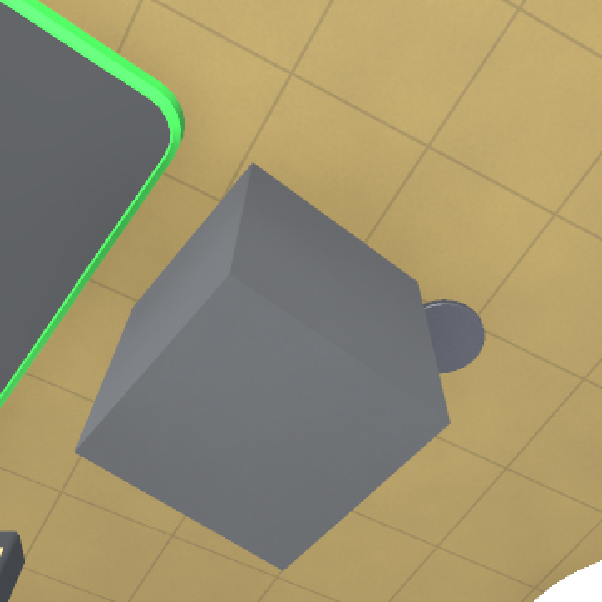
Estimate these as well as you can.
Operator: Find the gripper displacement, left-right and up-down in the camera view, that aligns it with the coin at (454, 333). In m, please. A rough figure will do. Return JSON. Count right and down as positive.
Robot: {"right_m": 0.03, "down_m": 0.00}
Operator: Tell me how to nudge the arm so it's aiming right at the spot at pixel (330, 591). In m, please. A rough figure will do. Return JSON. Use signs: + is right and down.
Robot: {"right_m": 0.00, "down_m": 0.09}
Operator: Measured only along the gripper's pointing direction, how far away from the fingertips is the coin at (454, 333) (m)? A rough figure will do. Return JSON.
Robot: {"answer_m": 0.06}
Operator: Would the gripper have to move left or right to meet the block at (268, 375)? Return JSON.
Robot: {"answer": "left"}
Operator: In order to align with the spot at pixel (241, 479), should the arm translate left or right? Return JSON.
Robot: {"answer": "left"}
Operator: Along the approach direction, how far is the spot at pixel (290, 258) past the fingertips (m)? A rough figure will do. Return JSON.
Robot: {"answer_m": 0.03}
